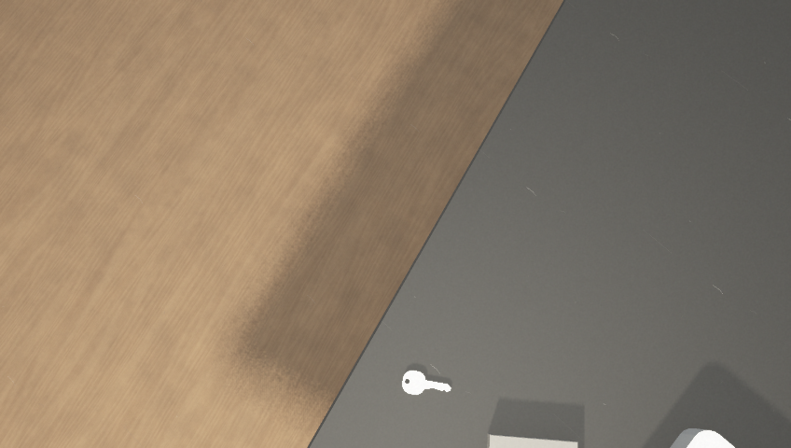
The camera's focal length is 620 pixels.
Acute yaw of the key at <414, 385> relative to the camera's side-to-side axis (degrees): 10 deg
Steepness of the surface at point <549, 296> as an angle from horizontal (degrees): 0 deg
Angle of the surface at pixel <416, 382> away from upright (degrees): 90 deg
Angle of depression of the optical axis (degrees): 75 deg
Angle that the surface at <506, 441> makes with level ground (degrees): 1 deg
